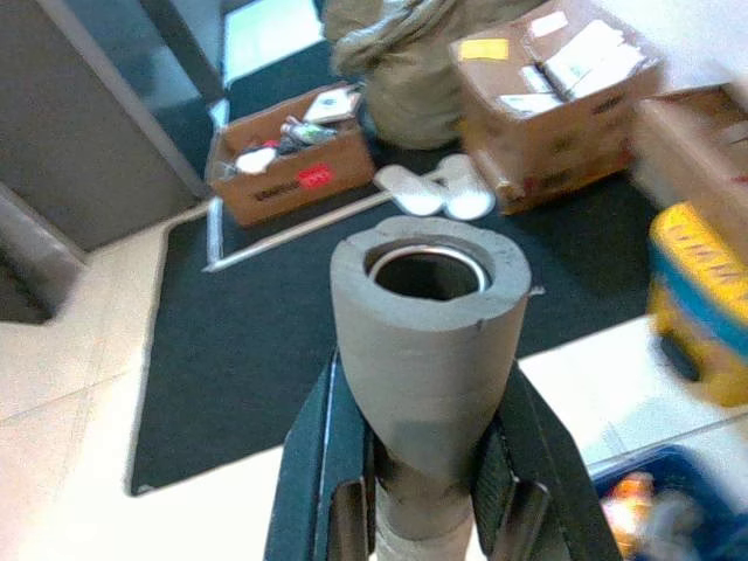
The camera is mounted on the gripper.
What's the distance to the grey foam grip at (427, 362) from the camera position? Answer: Around 0.061 m.
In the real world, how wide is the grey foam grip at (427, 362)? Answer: Around 0.025 m.
